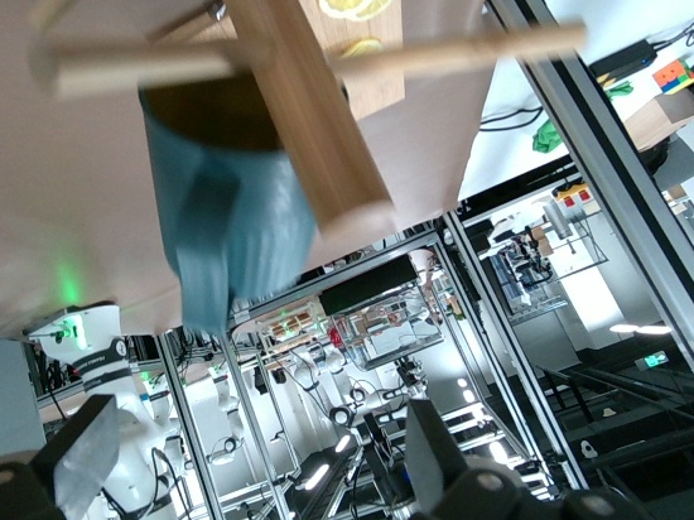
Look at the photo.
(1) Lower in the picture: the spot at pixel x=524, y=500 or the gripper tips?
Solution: the spot at pixel x=524, y=500
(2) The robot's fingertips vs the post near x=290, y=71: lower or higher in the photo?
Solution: lower
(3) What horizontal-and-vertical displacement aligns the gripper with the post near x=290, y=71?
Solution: right by 0.9 cm / up by 11.5 cm
